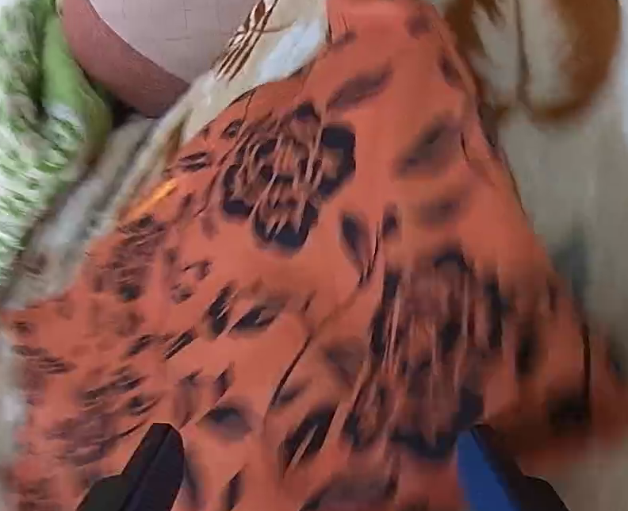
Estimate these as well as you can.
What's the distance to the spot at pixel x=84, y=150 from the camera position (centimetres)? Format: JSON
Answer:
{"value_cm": 51.0}
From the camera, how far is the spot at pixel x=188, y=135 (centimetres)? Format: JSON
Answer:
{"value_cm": 39.1}
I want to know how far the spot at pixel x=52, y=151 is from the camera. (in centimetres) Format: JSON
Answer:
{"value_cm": 48.2}
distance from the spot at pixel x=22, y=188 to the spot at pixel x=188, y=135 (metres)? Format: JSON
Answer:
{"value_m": 0.266}
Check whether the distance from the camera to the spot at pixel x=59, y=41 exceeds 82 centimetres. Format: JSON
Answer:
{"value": false}
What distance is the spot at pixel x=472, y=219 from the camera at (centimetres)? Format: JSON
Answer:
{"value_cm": 13.4}
